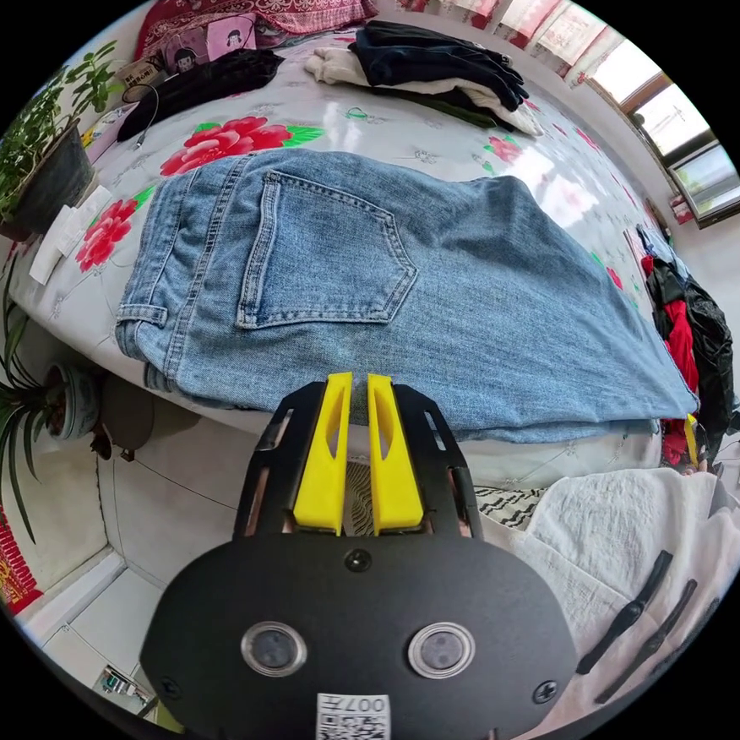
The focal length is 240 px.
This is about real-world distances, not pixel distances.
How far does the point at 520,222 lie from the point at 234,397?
40.5cm

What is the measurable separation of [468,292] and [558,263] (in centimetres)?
20.1

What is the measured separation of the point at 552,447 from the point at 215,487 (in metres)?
1.27

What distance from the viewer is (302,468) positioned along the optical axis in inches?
2.86

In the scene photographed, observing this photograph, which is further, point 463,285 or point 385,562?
point 463,285

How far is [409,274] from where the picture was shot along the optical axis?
244mm

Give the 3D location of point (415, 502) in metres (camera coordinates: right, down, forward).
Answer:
(0.014, 0.040, 0.065)

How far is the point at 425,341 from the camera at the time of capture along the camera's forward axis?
0.23 metres

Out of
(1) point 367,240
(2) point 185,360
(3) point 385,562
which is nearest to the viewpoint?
(3) point 385,562

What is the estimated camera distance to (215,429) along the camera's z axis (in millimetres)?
980

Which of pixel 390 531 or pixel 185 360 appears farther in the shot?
pixel 185 360

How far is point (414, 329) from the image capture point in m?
0.23

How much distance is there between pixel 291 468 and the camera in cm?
7.2

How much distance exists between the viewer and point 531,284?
0.29 meters

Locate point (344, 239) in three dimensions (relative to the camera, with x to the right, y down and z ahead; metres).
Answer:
(-0.025, -0.133, 0.221)

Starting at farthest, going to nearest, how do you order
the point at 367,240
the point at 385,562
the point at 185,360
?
the point at 367,240 → the point at 185,360 → the point at 385,562

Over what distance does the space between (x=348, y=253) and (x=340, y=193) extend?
0.07m

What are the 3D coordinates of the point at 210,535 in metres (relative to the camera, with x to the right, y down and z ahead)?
(-0.783, 0.815, 0.830)

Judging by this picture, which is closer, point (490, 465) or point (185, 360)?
point (185, 360)

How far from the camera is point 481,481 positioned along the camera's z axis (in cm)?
25.1

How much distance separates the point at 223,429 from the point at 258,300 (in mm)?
1062

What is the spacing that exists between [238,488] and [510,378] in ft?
3.87

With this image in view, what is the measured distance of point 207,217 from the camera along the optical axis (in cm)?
17.6
